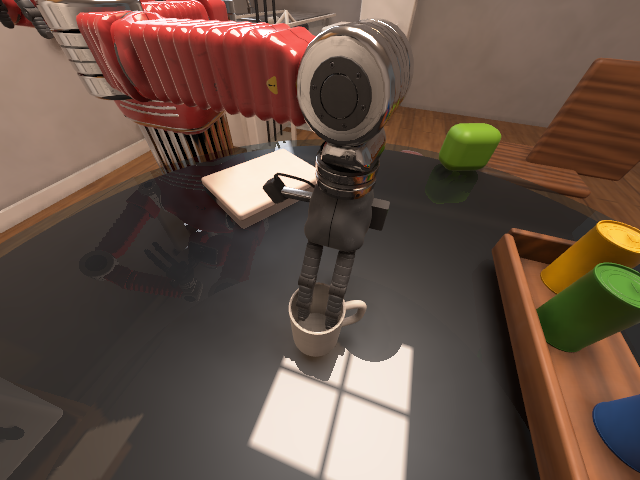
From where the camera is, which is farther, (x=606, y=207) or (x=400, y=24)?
(x=400, y=24)

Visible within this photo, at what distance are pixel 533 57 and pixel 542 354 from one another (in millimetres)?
3824

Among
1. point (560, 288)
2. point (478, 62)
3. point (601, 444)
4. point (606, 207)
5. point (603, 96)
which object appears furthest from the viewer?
point (478, 62)

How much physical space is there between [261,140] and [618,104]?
7.425ft

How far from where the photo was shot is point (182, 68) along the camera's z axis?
207mm

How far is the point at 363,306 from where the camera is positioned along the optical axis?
0.328m

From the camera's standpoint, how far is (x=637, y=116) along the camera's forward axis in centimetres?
106.2

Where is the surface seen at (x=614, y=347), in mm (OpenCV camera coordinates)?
(426, 155, 351)

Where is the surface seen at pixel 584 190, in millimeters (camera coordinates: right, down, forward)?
(1247, -233, 1146)

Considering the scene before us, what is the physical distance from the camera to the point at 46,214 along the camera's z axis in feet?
5.336

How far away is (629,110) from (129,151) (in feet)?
10.422

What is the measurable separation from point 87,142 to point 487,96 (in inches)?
163.74

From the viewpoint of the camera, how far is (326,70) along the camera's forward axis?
15.2 centimetres

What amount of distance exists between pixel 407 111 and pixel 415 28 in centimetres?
85.6

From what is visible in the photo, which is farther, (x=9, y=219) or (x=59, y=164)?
(x=59, y=164)

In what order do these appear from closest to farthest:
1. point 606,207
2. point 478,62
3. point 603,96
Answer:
point 603,96 → point 606,207 → point 478,62

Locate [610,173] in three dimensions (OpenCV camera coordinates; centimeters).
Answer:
(147.0, -33.7, 123.0)

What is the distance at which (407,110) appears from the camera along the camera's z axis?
3.294 meters

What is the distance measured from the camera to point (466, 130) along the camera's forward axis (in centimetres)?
63.8

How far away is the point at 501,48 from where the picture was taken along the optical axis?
2.709m

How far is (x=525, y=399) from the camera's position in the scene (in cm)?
30.0

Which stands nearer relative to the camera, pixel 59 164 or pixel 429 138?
pixel 59 164

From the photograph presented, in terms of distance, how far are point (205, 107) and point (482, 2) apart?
3743mm
